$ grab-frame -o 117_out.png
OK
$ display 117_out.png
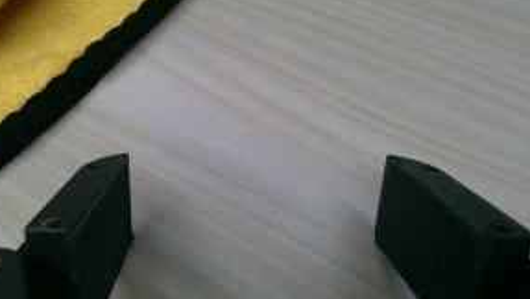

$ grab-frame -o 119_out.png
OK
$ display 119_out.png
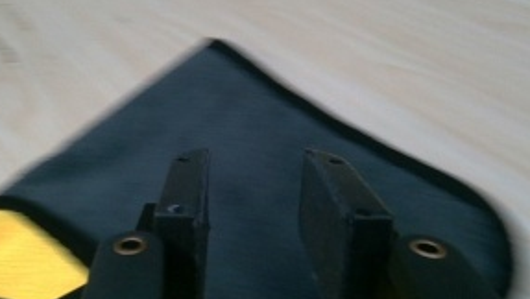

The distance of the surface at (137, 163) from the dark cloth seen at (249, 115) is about 6.2 cm.
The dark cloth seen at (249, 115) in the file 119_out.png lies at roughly 20.7 cm from the camera.
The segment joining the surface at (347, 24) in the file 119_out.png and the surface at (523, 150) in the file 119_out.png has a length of 12.0 cm.
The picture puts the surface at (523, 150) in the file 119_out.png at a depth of 19.9 cm.
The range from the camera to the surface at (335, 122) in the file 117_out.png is 12.8 cm.
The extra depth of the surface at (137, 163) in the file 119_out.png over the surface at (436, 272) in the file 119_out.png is 12.7 cm.
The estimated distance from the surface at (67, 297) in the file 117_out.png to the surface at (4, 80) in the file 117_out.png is 10.0 cm.
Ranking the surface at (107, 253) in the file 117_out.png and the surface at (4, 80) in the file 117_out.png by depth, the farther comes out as the surface at (4, 80) in the file 117_out.png.
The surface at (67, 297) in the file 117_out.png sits 5.3 cm from the camera.
